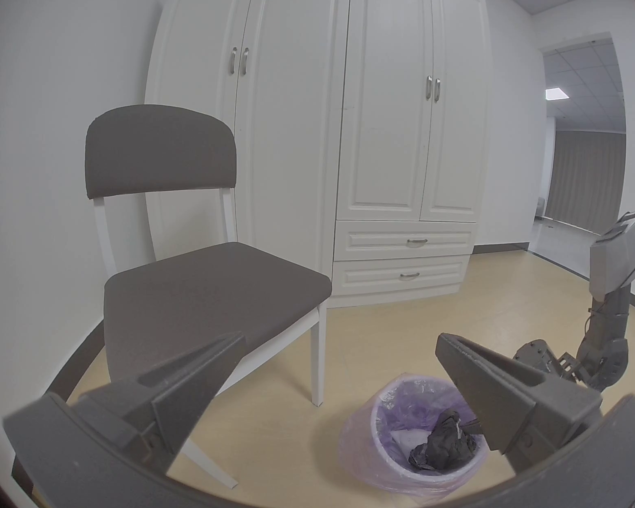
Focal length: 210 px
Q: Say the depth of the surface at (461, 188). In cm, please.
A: 86.1
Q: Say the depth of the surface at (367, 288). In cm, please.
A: 101.0
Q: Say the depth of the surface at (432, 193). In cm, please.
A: 85.7
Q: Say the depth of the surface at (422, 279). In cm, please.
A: 103.3
